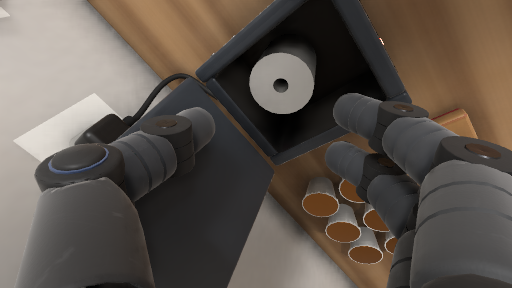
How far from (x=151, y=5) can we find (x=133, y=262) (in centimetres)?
27.1

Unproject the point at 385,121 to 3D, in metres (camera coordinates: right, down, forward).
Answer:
(0.060, -0.010, 0.117)

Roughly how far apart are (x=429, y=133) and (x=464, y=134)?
0.203 metres

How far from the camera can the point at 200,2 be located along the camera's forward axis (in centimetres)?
24.6

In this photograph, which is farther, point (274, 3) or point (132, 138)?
point (274, 3)

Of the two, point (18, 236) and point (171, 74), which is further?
point (171, 74)

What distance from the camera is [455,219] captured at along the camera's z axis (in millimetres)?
57

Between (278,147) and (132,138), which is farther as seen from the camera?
(278,147)

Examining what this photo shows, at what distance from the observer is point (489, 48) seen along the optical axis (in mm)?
216

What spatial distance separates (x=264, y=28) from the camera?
167 mm

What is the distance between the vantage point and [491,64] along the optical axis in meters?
0.223

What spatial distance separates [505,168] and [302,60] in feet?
0.437

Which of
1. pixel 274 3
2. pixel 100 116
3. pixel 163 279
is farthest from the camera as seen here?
pixel 100 116

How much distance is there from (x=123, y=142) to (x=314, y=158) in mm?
257

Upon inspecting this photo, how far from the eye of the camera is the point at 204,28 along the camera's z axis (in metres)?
0.260

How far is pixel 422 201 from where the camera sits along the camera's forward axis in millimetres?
74

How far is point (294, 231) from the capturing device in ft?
1.312

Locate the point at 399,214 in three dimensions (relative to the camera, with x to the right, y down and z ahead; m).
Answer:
(0.061, 0.030, 0.107)

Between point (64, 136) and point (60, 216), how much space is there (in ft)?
0.559

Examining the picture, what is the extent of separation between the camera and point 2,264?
0.148 metres

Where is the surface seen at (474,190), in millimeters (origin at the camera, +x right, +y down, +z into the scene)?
(54, 12, 63)

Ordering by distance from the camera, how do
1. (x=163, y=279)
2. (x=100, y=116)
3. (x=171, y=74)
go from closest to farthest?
(x=163, y=279)
(x=100, y=116)
(x=171, y=74)

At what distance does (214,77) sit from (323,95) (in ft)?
0.370
